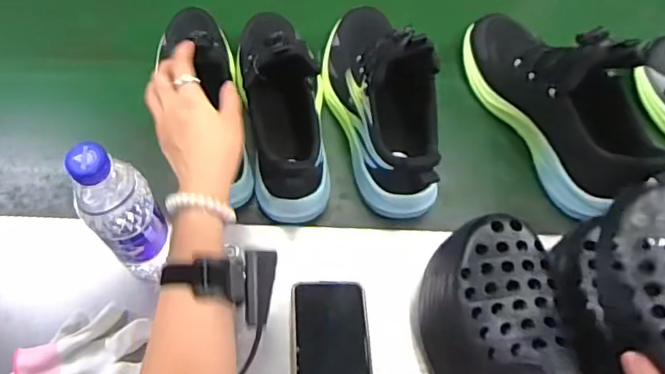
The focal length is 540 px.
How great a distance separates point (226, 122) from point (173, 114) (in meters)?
0.049

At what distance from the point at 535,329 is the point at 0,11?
797mm

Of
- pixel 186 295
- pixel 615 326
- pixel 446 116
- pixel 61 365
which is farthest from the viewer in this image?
pixel 446 116

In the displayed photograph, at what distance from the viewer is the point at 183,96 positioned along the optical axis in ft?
1.529

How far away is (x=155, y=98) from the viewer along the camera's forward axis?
47.8 cm

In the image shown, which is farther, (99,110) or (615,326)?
(99,110)

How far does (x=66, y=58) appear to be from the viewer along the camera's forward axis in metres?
0.731

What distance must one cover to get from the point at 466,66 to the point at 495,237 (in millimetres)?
302

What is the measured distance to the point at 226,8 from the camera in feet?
2.586

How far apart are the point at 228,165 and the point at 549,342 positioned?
28.9 centimetres

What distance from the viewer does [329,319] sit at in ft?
1.785

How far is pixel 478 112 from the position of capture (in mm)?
719

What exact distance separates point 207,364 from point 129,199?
0.493ft

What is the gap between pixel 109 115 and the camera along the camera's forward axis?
733mm

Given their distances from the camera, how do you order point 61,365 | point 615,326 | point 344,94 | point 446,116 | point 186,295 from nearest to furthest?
1. point 186,295
2. point 615,326
3. point 61,365
4. point 344,94
5. point 446,116

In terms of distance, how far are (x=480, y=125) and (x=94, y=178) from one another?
0.495 metres

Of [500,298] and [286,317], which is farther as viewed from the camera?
[286,317]

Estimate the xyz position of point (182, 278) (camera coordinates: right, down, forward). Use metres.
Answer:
(-0.121, 0.074, 0.418)

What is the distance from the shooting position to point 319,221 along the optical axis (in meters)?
0.617

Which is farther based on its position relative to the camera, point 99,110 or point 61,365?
point 99,110

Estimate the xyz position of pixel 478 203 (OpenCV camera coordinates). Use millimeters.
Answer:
(162, 19, 662)

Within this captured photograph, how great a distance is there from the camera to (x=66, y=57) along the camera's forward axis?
0.730 meters

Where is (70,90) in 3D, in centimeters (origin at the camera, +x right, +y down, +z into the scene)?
(-37.9, -14.0, 72.2)
